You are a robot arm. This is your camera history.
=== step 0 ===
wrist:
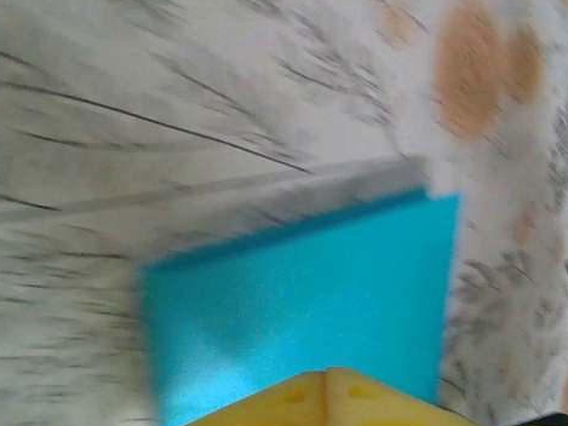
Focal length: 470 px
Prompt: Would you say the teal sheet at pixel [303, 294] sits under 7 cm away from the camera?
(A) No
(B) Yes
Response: (A) No

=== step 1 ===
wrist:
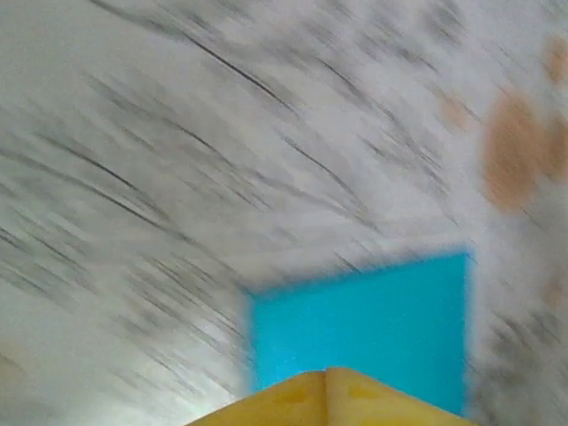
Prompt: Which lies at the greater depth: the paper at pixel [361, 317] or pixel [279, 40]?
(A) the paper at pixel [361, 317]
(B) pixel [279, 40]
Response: (A) the paper at pixel [361, 317]

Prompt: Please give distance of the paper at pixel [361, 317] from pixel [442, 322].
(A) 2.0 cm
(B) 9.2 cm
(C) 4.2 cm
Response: (C) 4.2 cm

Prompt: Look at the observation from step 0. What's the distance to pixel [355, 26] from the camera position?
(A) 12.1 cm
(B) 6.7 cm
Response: (A) 12.1 cm

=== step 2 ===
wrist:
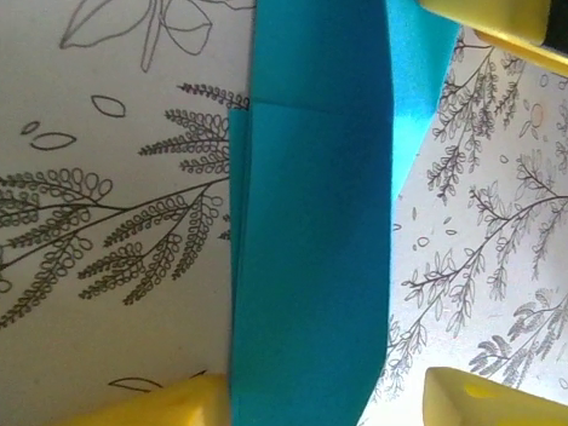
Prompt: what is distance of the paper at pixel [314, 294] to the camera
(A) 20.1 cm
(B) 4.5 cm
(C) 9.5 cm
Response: (C) 9.5 cm

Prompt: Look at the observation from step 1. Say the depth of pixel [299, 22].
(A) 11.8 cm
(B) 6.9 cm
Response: (A) 11.8 cm

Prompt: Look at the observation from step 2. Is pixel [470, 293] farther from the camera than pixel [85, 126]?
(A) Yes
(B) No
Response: (A) Yes

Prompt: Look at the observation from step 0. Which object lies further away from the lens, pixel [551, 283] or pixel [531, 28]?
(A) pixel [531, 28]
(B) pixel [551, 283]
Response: (B) pixel [551, 283]

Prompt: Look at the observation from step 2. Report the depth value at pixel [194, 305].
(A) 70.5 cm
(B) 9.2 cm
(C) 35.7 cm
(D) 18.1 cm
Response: (B) 9.2 cm

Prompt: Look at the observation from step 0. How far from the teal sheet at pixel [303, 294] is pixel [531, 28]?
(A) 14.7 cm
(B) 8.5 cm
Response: (A) 14.7 cm

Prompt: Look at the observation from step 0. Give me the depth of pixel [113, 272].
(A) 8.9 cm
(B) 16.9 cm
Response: (A) 8.9 cm

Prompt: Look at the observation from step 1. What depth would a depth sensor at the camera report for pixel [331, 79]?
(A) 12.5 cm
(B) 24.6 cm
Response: (A) 12.5 cm

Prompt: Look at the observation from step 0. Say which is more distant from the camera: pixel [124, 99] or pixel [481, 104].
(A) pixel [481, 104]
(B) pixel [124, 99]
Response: (A) pixel [481, 104]

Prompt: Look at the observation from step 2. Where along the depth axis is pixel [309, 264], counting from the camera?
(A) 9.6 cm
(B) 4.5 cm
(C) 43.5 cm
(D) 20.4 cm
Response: (A) 9.6 cm

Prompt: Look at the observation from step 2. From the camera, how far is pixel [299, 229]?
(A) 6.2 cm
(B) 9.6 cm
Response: (B) 9.6 cm

